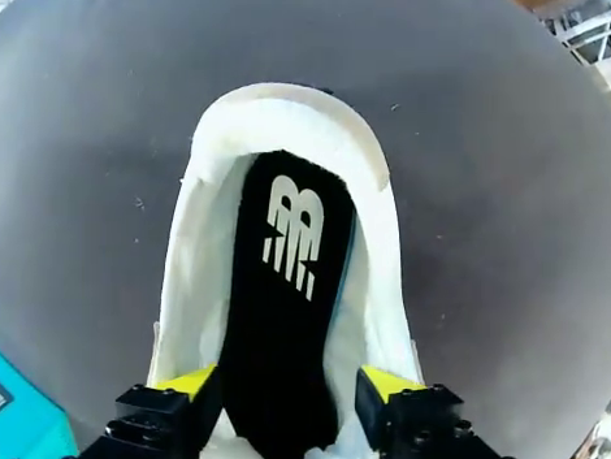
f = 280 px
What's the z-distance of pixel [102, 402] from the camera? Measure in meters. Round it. Approximately 0.19 meters.
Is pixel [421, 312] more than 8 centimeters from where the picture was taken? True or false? True.
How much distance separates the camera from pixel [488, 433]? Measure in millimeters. Depth: 196 millimeters.
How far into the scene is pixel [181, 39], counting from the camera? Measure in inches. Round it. I'd say 6 inches.
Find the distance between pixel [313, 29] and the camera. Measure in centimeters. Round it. Somewhere near 16 centimeters.
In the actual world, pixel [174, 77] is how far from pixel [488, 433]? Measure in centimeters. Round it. Roughly 46 centimeters.
